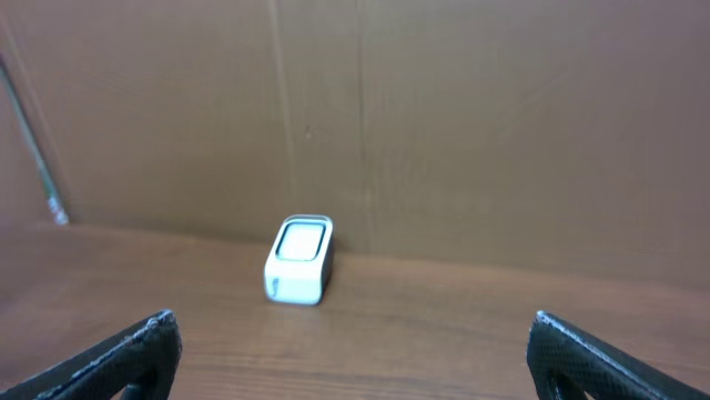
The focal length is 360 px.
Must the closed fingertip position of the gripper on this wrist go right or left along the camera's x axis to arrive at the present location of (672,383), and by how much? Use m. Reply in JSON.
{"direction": "right", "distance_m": 0.053}

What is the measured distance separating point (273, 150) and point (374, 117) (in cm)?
20.5

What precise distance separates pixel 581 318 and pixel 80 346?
0.70 metres

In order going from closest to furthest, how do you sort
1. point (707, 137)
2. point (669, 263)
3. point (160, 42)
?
1. point (707, 137)
2. point (669, 263)
3. point (160, 42)

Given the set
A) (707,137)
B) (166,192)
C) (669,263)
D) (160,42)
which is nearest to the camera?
(707,137)

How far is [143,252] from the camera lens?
736 millimetres

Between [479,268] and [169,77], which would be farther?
[169,77]

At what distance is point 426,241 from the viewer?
2.118 ft

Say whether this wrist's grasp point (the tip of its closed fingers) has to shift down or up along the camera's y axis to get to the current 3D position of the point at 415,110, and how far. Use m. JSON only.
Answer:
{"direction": "up", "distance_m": 0.172}

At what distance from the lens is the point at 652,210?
0.52m

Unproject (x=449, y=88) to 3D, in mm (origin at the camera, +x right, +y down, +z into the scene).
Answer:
(146, -164, 536)

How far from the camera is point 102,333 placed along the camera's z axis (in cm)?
51.9

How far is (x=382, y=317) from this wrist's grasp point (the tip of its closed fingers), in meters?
0.45

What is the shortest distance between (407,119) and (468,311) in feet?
1.00

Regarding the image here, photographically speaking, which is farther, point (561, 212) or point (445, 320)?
point (561, 212)

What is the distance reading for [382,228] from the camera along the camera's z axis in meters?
0.66

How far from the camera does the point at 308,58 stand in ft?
1.92

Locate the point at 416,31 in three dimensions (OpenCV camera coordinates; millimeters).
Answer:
(94, -241, 520)

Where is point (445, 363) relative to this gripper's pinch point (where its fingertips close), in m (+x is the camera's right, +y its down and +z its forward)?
(0.114, 0.166, 0.340)

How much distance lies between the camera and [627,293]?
1.732 ft

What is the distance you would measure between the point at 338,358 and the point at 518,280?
315 mm

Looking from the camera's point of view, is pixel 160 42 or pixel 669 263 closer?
pixel 669 263

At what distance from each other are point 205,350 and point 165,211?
450mm

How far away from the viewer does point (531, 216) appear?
0.57 m

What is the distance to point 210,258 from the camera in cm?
70.0

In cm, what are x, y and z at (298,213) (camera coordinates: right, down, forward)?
(-10.4, 3.0, 70.6)

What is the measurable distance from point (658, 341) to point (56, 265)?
39.72 inches
